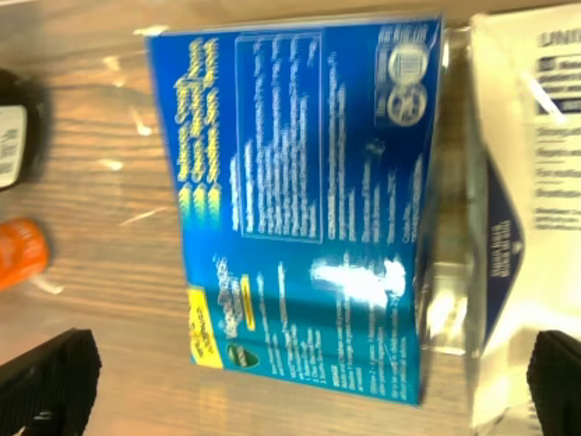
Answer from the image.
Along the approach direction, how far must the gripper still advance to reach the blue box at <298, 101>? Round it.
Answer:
4 cm
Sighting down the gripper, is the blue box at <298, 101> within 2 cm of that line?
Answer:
no
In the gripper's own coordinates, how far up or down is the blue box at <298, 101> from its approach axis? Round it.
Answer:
up: 4 cm
